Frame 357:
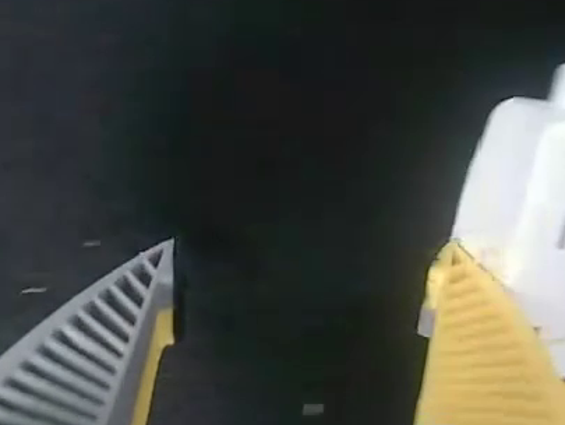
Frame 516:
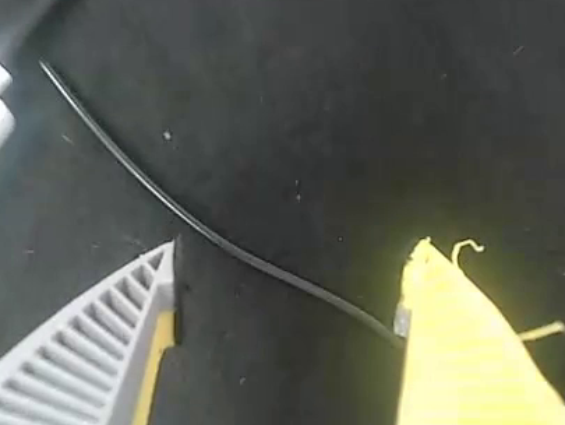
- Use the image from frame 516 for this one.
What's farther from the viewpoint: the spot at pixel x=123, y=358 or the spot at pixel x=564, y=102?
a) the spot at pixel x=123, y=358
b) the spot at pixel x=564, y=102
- b) the spot at pixel x=564, y=102
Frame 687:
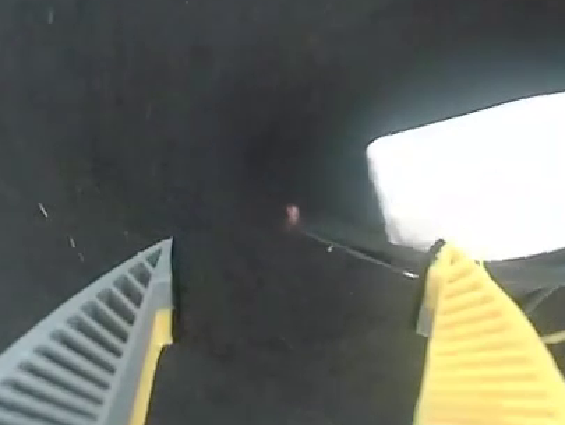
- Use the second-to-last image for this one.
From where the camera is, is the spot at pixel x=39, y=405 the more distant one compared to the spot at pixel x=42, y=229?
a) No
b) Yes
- a) No
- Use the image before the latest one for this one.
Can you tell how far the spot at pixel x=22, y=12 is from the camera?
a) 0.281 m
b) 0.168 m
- b) 0.168 m
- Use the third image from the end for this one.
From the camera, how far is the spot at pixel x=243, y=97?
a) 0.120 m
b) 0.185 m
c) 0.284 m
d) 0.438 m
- a) 0.120 m
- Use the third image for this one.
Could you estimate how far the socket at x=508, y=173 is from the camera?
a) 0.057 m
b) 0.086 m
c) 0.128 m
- c) 0.128 m
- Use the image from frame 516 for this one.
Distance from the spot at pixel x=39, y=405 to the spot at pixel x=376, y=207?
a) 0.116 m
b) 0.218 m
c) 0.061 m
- a) 0.116 m
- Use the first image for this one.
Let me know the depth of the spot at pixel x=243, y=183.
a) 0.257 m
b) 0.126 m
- b) 0.126 m
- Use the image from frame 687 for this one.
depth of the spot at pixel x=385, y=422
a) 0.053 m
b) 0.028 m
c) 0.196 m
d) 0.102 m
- c) 0.196 m
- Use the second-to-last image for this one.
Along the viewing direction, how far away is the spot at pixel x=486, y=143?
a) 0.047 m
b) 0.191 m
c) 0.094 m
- b) 0.191 m
